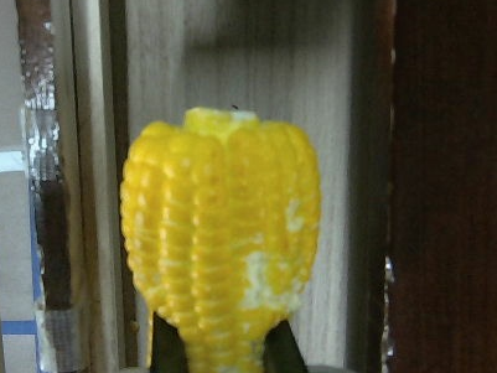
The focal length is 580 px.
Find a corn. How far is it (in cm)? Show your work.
Location: (221, 200)
Opposite edges: (131, 270), (310, 270)
Apparent size = 310 - 131 = 179 px
True size ≈ 4.4 cm
Distance = focal length · true size / apparent size = 580 · 4.4 / 179 = 14.3 cm
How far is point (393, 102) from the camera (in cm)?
14.8
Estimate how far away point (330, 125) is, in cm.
21.8
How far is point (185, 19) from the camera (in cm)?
20.5
